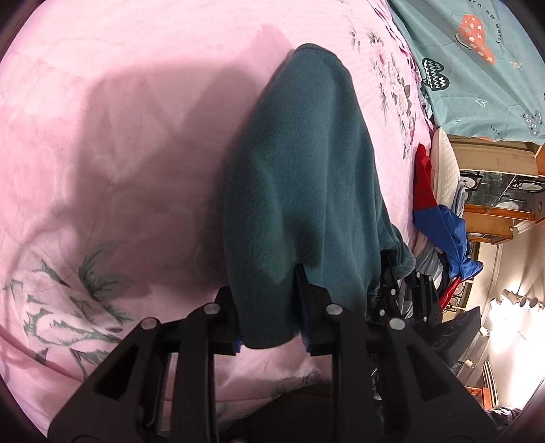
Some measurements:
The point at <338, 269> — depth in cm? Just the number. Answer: 16
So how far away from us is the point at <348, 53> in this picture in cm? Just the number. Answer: 18
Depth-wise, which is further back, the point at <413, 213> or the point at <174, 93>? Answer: point at <413, 213>
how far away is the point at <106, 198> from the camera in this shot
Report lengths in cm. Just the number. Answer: 7
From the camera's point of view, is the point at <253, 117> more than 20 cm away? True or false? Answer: False
